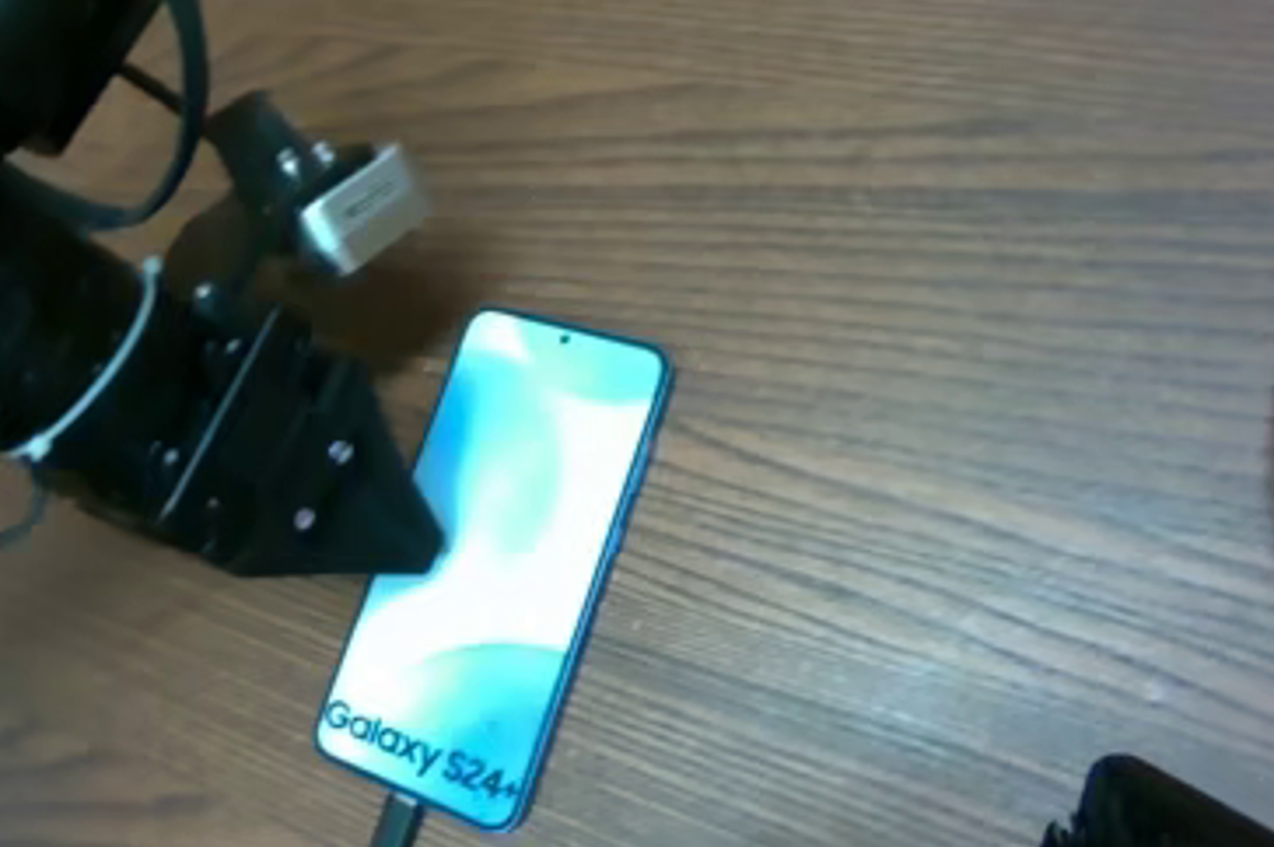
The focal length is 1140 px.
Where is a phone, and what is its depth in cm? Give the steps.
Position in the image: (470, 631)
Opposite edges: (412, 795), (574, 325)
Size in pixels = sqrt((574 - 412)**2 + (795 - 325)**2) = 497 px
True size ~ 15.7 cm
Distance from the camera = focal length * true size / size in pixels = 1140 * 15.7 / 497 = 36.0 cm
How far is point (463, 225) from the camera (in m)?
0.414
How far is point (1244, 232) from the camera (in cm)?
32.6
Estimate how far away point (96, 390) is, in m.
0.274
